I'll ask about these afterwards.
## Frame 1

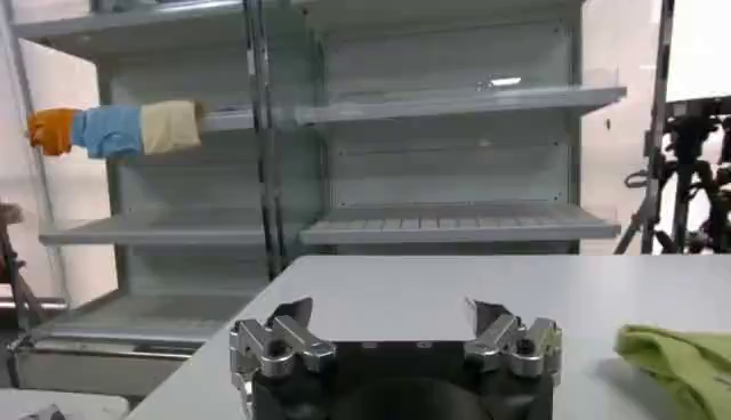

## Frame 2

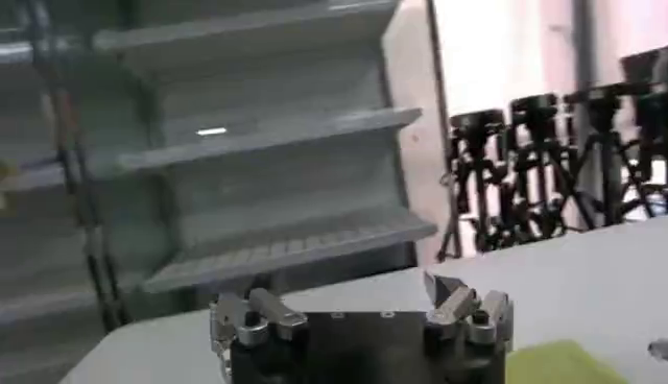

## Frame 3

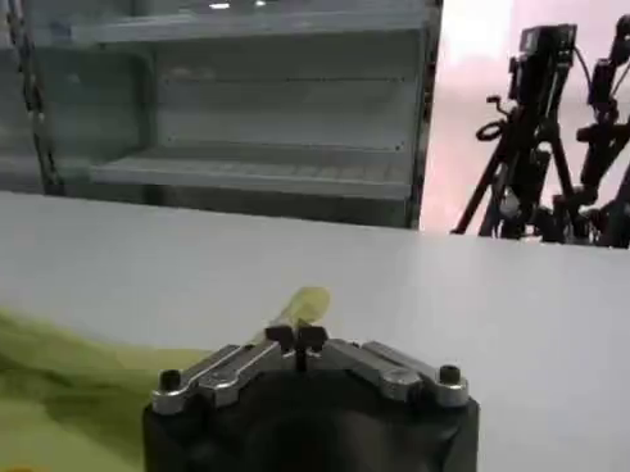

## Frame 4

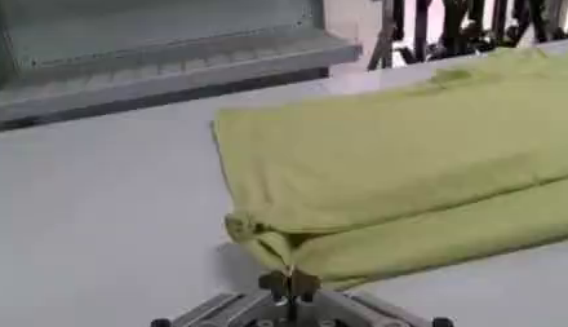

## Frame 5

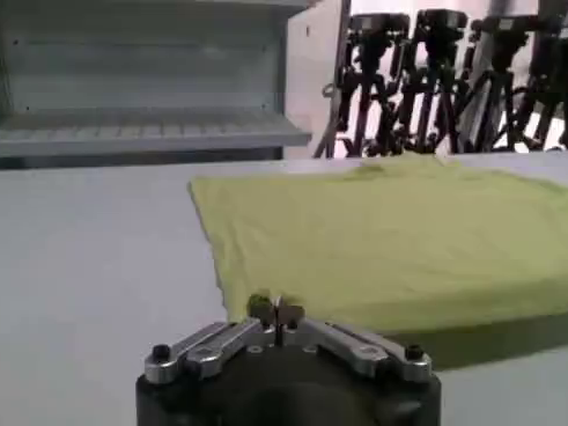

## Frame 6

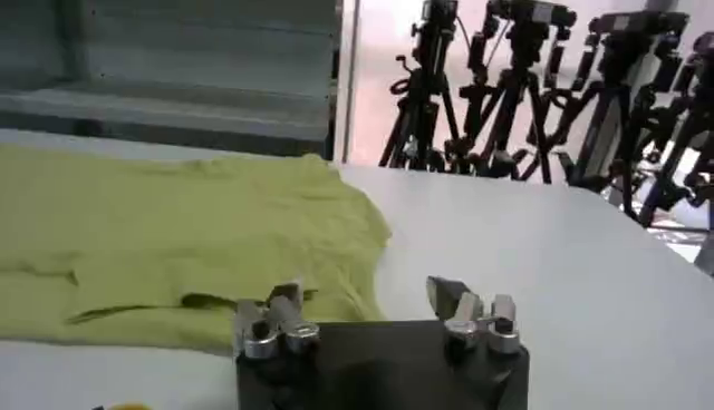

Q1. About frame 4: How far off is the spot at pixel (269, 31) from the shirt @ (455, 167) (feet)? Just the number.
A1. 3.4

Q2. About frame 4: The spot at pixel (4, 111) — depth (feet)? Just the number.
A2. 2.9

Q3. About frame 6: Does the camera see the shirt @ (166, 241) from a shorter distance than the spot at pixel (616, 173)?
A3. Yes

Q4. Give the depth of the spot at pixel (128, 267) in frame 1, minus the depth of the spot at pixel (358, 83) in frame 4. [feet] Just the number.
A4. 3.6

